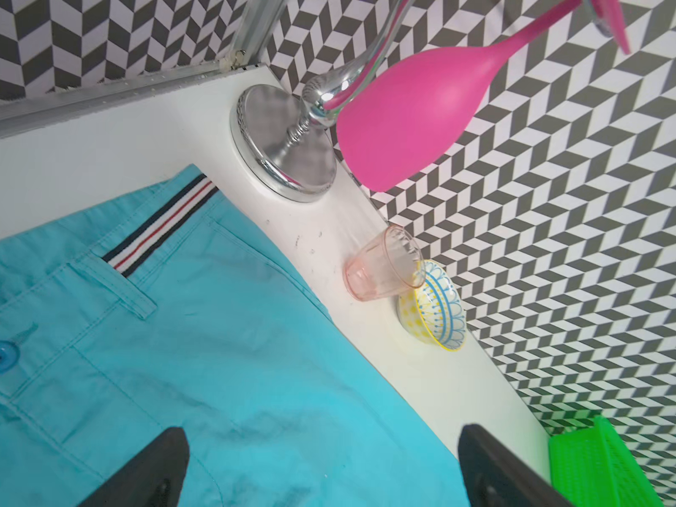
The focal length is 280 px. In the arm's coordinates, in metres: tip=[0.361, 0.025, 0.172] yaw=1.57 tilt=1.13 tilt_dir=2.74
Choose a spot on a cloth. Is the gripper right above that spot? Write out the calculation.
Cloth: pixel (156, 321)
Spot straight below the gripper: (163, 432)
Offset right in the image ≈ -0.021 m
Offset up in the image ≈ 0.073 m
Image right, in the arm's axes = (cos(yaw), sin(yaw)) = (cos(1.57), sin(1.57)) = (0.001, 1.000)
Image up, in the arm's axes = (-sin(yaw), cos(yaw)) = (-1.000, 0.001)
Move = offset right × image right + offset up × image up = -0.021 × (0.001, 1.000) + 0.073 × (-1.000, 0.001) = (-0.073, -0.021) m
Target = tip + move = (0.361, 0.025) + (-0.073, -0.021) = (0.288, 0.004) m
Length of the move = √((-0.073)² + (-0.021)²) = 0.076 m
Lined up (within 0.02 m)? 0.076 ≥ 0.02, so no
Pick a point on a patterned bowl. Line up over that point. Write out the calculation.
Patterned bowl: pixel (433, 298)
Spot straight below the gripper: (163, 432)
Offset right in the image ≈ 0.365 m
Offset up in the image ≈ 0.177 m
Image right, in the arm's axes = (cos(yaw), sin(yaw)) = (cos(1.57), sin(1.57)) = (0.001, 1.000)
Image up, in the arm's axes = (-sin(yaw), cos(yaw)) = (-1.000, 0.001)
Move = offset right × image right + offset up × image up = 0.365 × (0.001, 1.000) + 0.177 × (-1.000, 0.001) = (-0.177, 0.365) m
Target = tip + move = (0.361, 0.025) + (-0.177, 0.365) = (0.184, 0.390) m
Length of the move = √((-0.177)² + 0.365²) = 0.406 m
Lined up before moving (within 0.02 m)? 0.406 ≥ 0.02, so no
